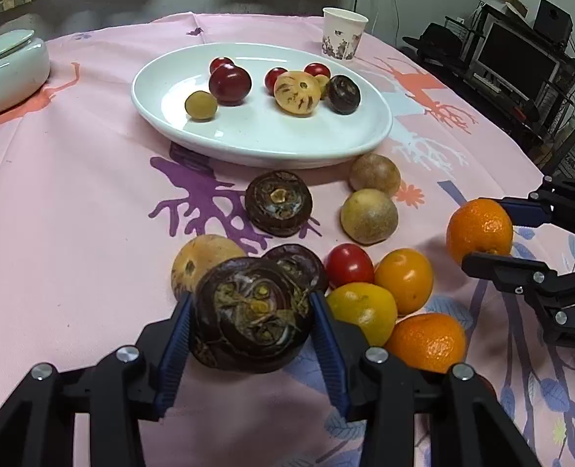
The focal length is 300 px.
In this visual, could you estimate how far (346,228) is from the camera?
202mm

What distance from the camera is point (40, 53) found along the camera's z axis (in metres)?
0.23

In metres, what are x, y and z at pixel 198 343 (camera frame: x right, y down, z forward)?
(-0.031, 0.040, 0.100)

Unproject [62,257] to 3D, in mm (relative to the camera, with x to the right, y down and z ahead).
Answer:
(-135, 16, 144)

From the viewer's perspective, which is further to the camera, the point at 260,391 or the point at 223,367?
the point at 260,391

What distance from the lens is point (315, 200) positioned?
8.67 inches

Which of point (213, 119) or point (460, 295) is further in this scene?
point (213, 119)

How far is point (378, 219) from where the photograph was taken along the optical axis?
0.19 metres

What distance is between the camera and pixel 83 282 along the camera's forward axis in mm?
139

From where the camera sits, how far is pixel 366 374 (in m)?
0.08

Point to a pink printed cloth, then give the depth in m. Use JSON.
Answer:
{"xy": [55, 214], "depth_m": 0.159}

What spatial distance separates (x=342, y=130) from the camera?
0.28 metres

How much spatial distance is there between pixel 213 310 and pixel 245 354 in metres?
0.02

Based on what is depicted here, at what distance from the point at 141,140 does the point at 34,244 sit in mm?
126

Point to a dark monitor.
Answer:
(517,56)

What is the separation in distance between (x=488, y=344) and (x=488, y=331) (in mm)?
10

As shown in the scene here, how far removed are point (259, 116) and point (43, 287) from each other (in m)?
0.23

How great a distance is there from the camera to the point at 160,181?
19.1 cm

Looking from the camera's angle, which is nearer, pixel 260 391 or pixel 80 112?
pixel 260 391
